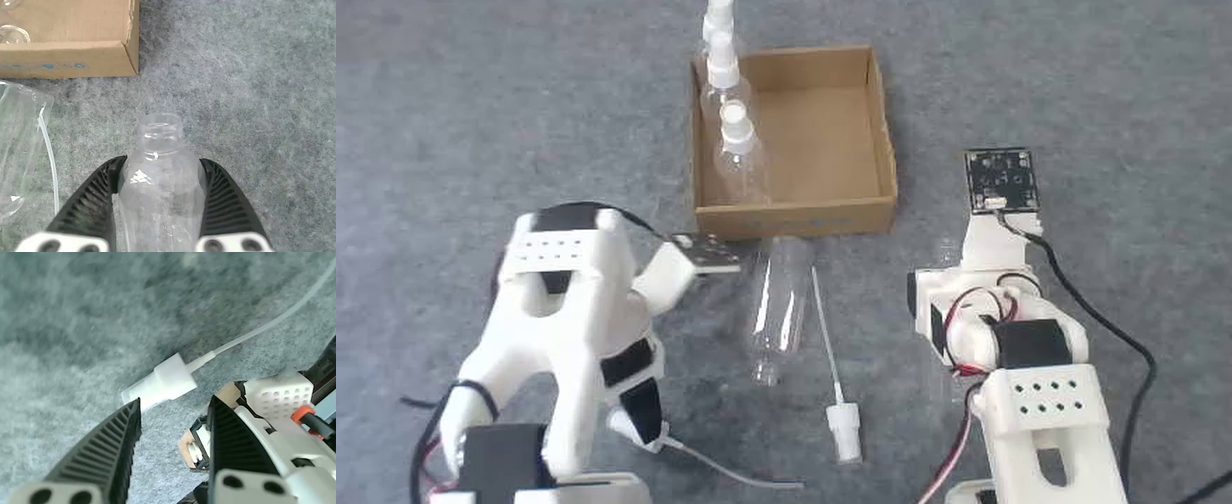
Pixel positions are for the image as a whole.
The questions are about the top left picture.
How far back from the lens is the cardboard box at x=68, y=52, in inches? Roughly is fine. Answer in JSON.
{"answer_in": 6}
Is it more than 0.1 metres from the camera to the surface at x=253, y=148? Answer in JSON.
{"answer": true}
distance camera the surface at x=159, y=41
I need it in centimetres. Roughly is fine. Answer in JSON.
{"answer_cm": 20}
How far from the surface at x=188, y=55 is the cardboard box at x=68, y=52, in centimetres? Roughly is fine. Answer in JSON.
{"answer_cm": 9}
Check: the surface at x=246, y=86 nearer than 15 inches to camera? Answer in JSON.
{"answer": true}
